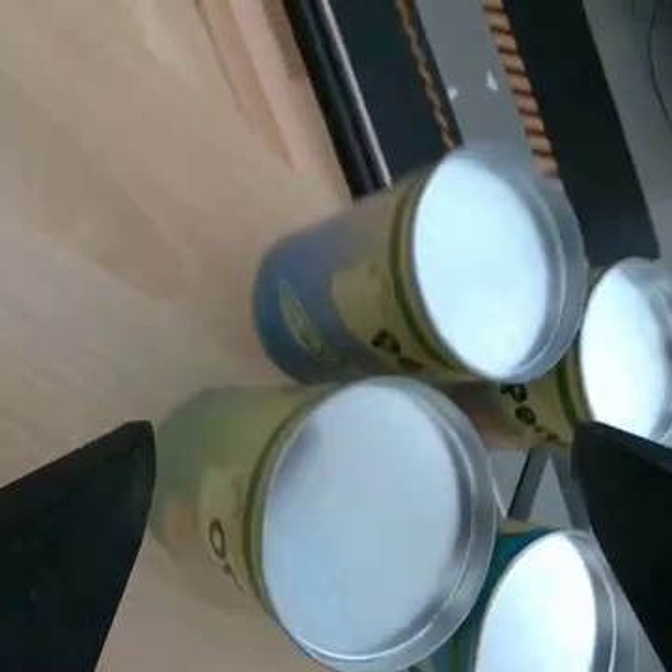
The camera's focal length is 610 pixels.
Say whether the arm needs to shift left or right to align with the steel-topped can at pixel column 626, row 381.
right
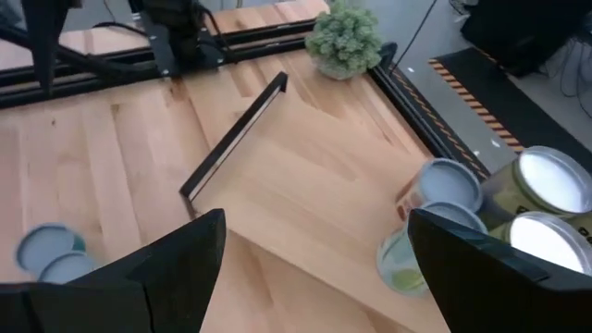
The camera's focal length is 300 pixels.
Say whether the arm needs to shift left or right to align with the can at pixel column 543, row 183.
right
